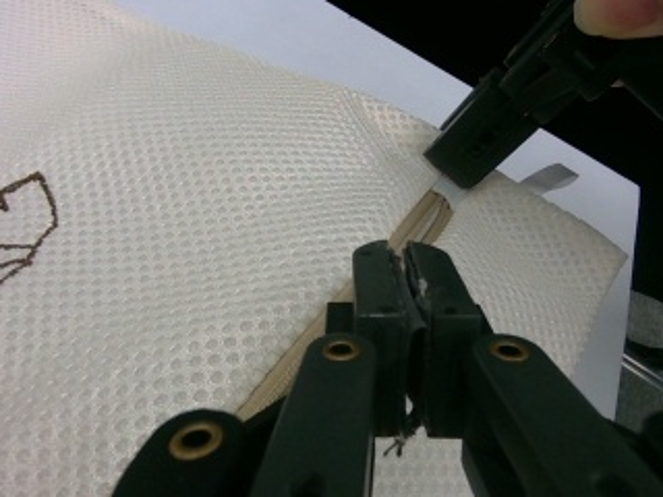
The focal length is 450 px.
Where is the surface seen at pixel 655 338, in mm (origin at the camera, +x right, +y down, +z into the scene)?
(771, 215, 1013)

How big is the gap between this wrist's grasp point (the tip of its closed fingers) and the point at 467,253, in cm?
8.1

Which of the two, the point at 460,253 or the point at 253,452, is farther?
the point at 460,253

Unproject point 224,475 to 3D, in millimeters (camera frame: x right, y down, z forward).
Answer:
(-12, 26, 53)

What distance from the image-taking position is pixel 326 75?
285 mm

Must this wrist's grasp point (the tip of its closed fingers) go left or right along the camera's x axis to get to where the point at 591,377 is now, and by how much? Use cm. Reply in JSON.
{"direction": "right", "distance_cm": 11.0}

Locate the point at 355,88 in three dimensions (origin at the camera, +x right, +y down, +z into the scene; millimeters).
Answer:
(16, -102, 284)

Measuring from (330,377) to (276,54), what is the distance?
26.4cm

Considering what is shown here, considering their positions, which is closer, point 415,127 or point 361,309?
point 361,309

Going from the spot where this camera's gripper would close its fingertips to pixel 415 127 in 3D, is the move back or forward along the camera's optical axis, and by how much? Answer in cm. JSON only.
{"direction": "forward", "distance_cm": 9.6}

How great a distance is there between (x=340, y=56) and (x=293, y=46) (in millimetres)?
31

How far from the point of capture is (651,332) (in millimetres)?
1020

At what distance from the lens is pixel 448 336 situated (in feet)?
0.248

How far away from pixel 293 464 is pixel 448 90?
295 mm

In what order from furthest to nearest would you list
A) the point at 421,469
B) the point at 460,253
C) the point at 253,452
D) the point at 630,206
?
1. the point at 630,206
2. the point at 460,253
3. the point at 421,469
4. the point at 253,452

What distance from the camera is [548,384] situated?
2.36 inches

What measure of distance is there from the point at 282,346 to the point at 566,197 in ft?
0.730

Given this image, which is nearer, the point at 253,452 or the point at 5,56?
the point at 253,452

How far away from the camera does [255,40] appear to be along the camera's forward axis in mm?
289

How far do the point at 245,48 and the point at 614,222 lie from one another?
0.258 meters

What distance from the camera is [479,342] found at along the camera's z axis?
71 millimetres

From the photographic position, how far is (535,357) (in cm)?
6.6

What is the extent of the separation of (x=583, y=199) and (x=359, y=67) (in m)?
0.168

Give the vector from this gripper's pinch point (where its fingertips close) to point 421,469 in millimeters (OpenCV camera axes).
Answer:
(8, 53, 9)

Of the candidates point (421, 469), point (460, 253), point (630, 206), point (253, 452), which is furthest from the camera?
point (630, 206)

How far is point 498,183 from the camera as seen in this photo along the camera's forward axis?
207 mm

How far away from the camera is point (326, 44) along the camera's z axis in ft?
0.984
